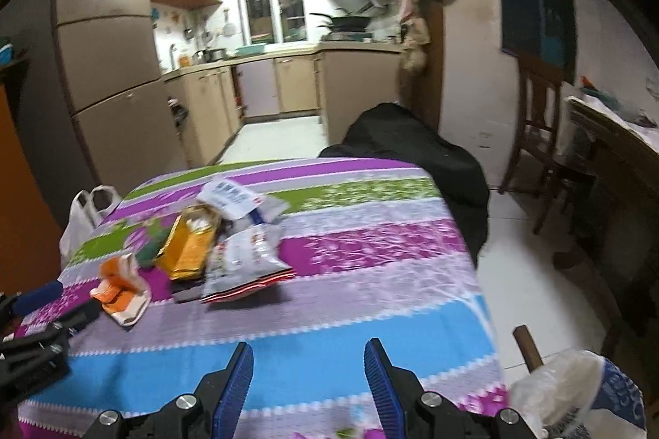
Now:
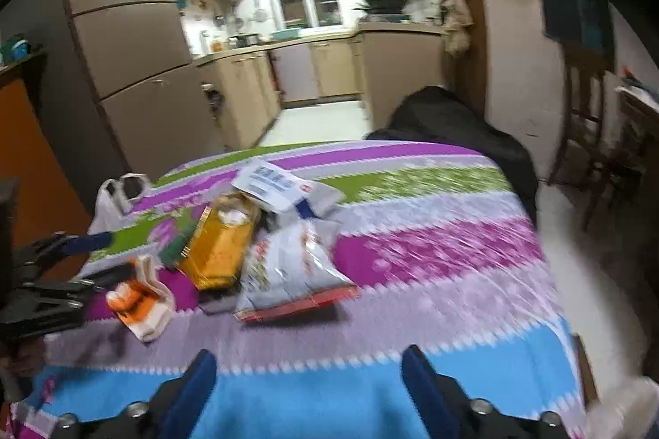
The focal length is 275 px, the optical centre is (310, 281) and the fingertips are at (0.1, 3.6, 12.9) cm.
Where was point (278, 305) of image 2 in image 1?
[234, 289]
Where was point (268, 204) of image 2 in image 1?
[227, 214]
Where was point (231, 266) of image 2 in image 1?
[197, 262]
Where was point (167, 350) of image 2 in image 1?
[145, 332]
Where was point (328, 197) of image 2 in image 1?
[277, 208]
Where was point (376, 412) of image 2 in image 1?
[313, 369]
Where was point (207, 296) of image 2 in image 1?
[179, 287]
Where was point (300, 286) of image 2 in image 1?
[250, 273]
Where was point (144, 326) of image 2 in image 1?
[125, 314]
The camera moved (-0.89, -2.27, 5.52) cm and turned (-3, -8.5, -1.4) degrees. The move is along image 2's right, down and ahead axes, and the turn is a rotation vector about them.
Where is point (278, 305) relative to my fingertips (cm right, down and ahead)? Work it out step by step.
Match in image 1: (234, 289)
Lens distortion: small
Corrected for the turn = (234, 289) rotated by (3, 8.5, 1.4) degrees = (276, 273)
Shift in y = 273 - 305 = -32 px
Pixels from centre = 273 - 281 = -8 px
Depth = (focal length * move down - pixels from centre * move ahead) / shift = (275 * (-2.27) - (-8) * 5.52) / (-32) = (-624.25 - (-44.16)) / (-32) = -580.09 / (-32) = 18.1 cm
Right of the camera = (x - centre x) * depth / focal length = (278 - 310) * 18.1 / 275 = -2.1 cm
Down from the camera = (y - centre y) * depth / focal length = (305 - 281) * 18.1 / 275 = 1.6 cm
From the fingertips = (right, down, depth) - fingertips = (-2.1, 1.6, 18.1) - (0.1, 3.6, 12.9) = (-2.2, -2.0, 5.2) cm
Is that point where the fingertips would close? no
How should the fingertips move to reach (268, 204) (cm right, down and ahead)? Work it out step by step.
Match in image 1: (227, 214)
Lens distortion: small
Corrected for the turn = (227, 214) rotated by (3, 8.5, 1.4) degrees = (271, 199)
Shift in y = 199 - 204 = -5 px, too small to triangulate
Estimated depth ≈ 24.3 cm
Right of the camera ≈ -3.8 cm
Down from the camera ≈ -7.1 cm
From the fingertips = (right, down, depth) - fingertips = (-3.8, -7.1, 24.3) - (0.1, 3.6, 12.9) = (-3.9, -10.7, 11.4) cm
Is that point where the fingertips would close? no
